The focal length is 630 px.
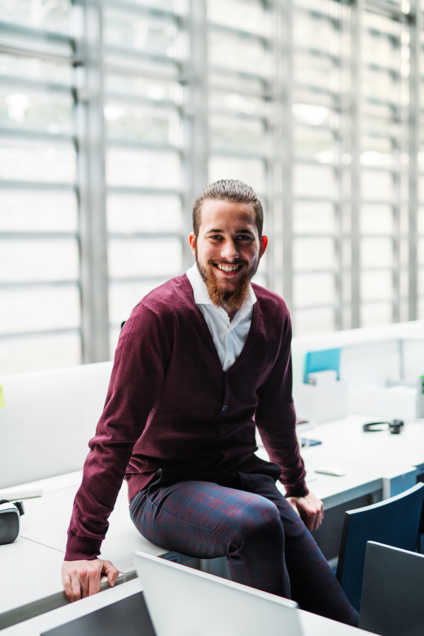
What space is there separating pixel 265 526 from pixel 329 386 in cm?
172

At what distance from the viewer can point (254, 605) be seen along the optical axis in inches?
31.9

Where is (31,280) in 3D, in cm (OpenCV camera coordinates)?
(-104, -22, 362)

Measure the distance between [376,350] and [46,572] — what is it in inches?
110

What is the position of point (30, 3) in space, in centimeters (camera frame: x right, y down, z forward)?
(-99, -172, 344)

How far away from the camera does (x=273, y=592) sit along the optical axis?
4.59 ft

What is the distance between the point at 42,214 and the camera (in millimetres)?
3635

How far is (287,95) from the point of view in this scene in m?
4.76

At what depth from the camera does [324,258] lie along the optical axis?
5.41 metres

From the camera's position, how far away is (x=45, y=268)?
3.66 m

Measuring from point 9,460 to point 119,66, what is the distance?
258 centimetres

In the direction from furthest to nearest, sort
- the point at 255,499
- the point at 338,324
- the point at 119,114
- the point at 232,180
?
the point at 338,324, the point at 119,114, the point at 232,180, the point at 255,499

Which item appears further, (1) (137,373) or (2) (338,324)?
(2) (338,324)

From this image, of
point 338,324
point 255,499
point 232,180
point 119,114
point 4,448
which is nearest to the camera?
point 255,499

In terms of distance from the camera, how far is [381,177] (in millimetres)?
5910

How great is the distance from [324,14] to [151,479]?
4.71 metres

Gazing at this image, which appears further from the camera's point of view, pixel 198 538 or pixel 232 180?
pixel 232 180

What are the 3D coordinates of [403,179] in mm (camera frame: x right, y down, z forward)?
(1839, -1329, 6066)

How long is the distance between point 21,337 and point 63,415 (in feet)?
4.61

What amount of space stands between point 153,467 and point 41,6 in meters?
2.87

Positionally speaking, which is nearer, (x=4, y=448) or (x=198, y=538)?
(x=198, y=538)

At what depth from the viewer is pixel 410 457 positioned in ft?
7.97

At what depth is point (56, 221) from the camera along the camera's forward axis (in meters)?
3.68
